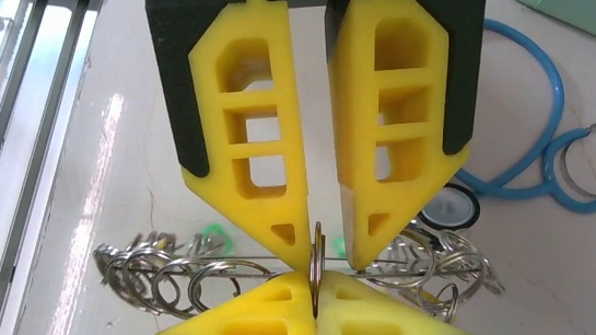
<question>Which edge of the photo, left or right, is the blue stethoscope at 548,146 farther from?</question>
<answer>left</answer>
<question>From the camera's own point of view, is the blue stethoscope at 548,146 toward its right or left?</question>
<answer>right</answer>
